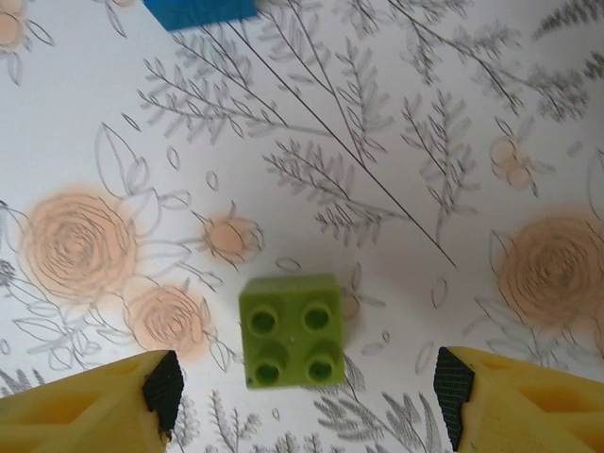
The floral-print table at (85, 142) is at a depth of 5.0 in.
The photo places the small light green plastic brick at (292, 328) at a depth of 4.5 in.
The vector from the small light green plastic brick at (292, 328) to the floral-print table at (85, 142) has a length of 3.8 in.
Depth comparison of the spot at (488, 344) and the spot at (256, 360): the farther is the spot at (488, 344).
Relative to the camera, the spot at (148, 195) sits at a depth of 5.1 in.
In camera coordinates, the spot at (175, 175) has a depth of 5.1 in.
The range from the camera to the spot at (142, 247) is 5.2 in.
